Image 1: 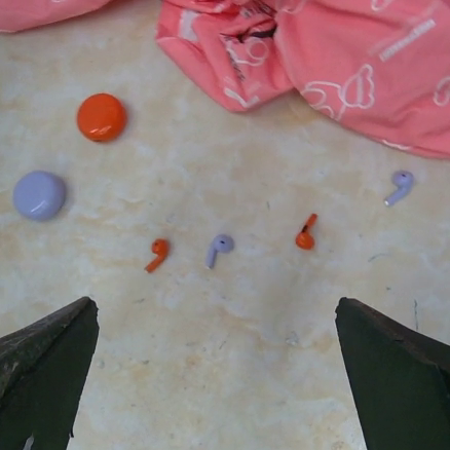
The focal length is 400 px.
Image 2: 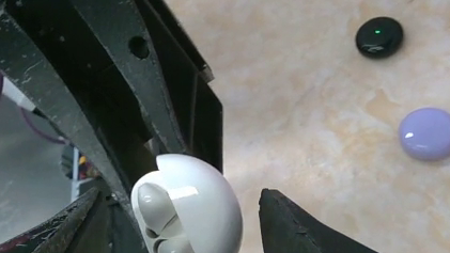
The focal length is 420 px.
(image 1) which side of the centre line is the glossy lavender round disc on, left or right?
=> left
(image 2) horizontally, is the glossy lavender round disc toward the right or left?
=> right
